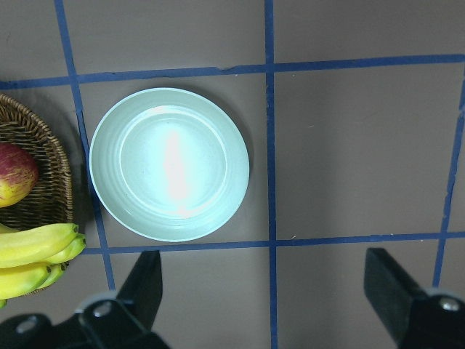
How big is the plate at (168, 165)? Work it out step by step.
Actual span ≈ 19.4 cm
Opposite edges: (89, 164), (248, 164)
Apparent span = 248 - 89 = 159 px
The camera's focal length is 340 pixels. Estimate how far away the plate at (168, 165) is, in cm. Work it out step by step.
Depth = focal length · actual span / apparent span = 340 · 19.4 / 159 = 41.5 cm
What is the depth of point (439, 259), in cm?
48.5
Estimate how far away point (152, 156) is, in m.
0.43
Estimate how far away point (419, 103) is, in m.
0.42
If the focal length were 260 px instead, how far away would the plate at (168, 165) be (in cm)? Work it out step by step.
Depth = focal length · actual span / apparent span = 260 · 19.4 / 159 = 31.7 cm
